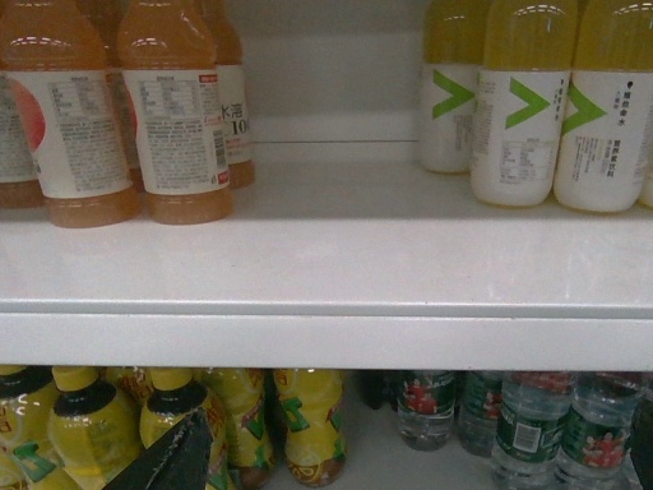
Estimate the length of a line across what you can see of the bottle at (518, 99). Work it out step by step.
Real span: about 6.2 cm
Opposite edges: (478, 94), (563, 106)
Span in the image = sqrt((563 - 478)^2 + (106 - 94)^2) = 86 px
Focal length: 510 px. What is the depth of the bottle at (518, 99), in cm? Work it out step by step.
Distance = focal length * real span / span in the image = 510 * 6.2 / 86 = 36.8 cm
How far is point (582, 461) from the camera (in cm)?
49.5
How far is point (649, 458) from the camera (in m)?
0.095
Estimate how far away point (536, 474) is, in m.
0.512
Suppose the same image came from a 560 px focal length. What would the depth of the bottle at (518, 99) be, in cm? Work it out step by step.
Distance = focal length * real span / span in the image = 560 * 6.2 / 86 = 40.4 cm
